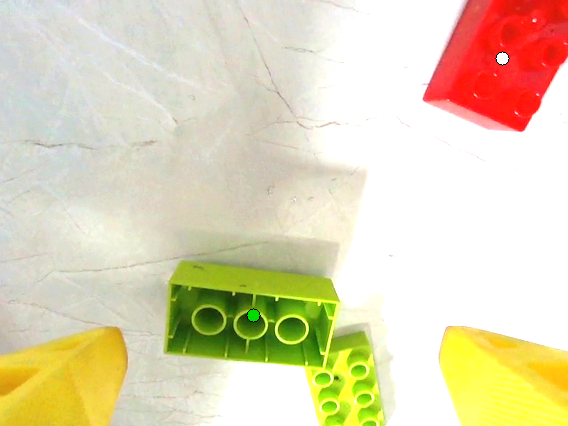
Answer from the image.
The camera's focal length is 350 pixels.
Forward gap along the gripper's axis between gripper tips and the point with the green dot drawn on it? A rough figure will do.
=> I'd say 4 centimeters.
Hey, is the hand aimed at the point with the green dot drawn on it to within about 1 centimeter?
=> no
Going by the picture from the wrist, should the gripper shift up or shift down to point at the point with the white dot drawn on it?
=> It has to go up to point at the point with the white dot drawn on it.
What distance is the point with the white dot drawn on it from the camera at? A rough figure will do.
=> The camera is 11 centimeters from the point with the white dot drawn on it.
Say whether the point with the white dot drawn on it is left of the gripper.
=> no
